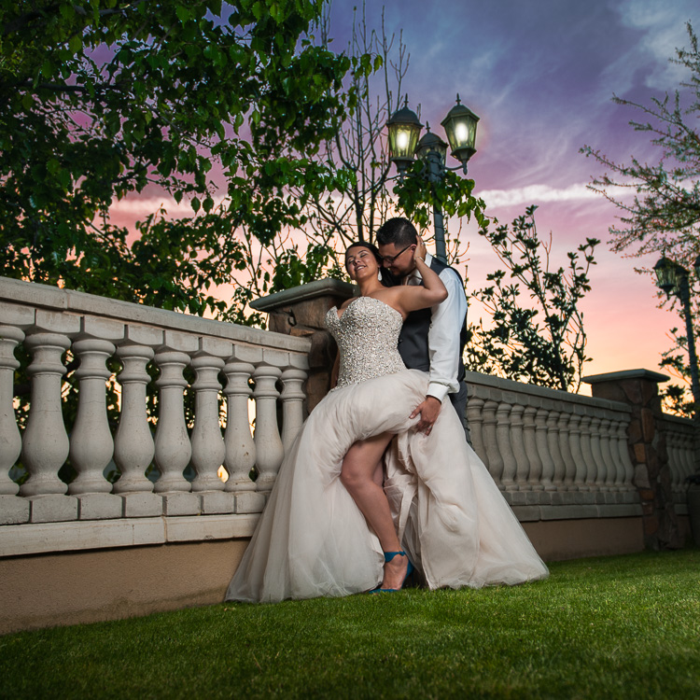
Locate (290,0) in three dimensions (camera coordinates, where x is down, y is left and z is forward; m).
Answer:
(-3.45, 0.58, 6.88)

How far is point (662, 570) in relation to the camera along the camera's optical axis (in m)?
4.53

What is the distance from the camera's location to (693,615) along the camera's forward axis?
96.6 inches

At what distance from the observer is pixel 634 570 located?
4.62m

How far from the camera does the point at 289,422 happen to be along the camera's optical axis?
4441 mm

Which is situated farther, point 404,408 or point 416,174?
point 416,174

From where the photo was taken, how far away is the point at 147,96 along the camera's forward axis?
7297 mm

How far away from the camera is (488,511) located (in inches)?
153

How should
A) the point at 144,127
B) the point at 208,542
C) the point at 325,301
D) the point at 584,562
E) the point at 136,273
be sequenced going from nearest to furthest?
the point at 208,542 → the point at 325,301 → the point at 584,562 → the point at 144,127 → the point at 136,273

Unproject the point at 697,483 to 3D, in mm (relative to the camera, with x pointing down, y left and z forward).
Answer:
(1612, -4213, 8453)

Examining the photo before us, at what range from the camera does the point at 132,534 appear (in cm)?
334

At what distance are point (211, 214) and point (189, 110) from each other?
3.63m

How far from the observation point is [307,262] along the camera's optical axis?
982 cm

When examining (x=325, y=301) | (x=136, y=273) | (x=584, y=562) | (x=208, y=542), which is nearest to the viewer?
(x=208, y=542)

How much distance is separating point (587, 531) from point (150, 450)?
15.2 feet

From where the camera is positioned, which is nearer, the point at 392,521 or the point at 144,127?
the point at 392,521

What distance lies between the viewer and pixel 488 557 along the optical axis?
148 inches

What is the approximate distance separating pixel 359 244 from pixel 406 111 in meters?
4.20

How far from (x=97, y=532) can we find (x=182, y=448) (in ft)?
2.18

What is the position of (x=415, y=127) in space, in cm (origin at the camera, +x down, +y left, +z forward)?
(-255, -75, 798)

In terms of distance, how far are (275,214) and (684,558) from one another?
21.5ft

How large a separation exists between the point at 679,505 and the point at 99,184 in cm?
811

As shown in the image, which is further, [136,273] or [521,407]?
[136,273]
